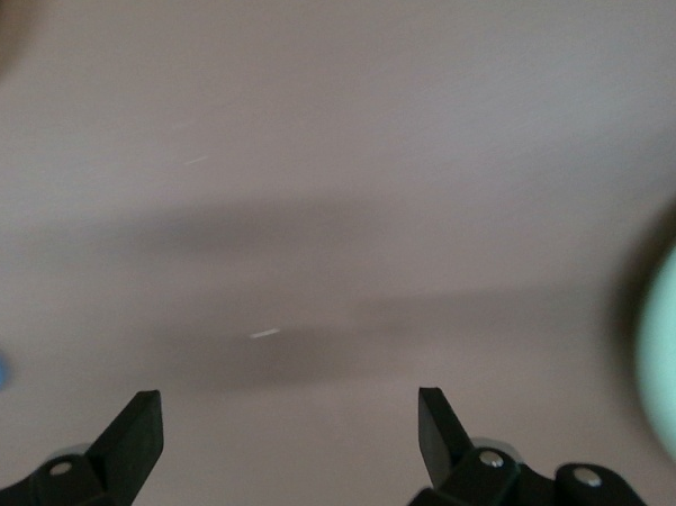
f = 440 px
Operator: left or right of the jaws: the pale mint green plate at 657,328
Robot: right
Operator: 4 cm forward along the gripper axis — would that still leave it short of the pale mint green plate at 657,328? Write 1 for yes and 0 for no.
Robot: 1
